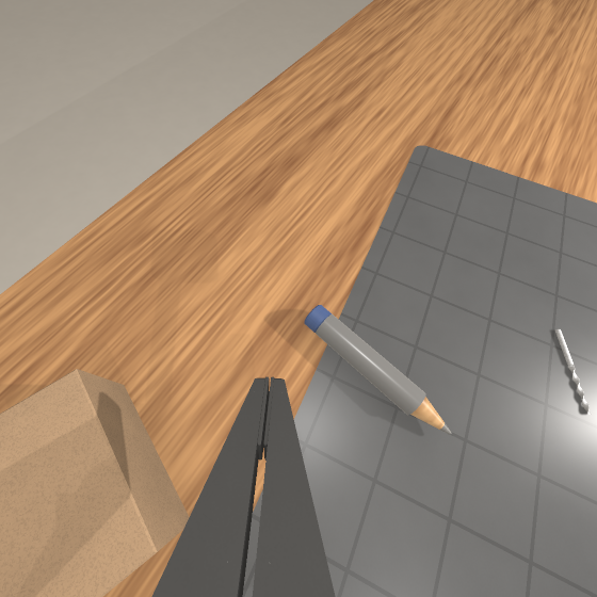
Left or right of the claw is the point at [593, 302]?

Right, I think.

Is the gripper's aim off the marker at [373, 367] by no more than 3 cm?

No.

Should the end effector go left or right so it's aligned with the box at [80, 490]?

I'd say left.

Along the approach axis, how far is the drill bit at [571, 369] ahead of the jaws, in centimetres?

About 5.9 cm.

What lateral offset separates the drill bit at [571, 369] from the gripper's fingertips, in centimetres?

20.6 cm to the right, approximately.

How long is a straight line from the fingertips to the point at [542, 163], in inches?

14.3 in in a straight line.

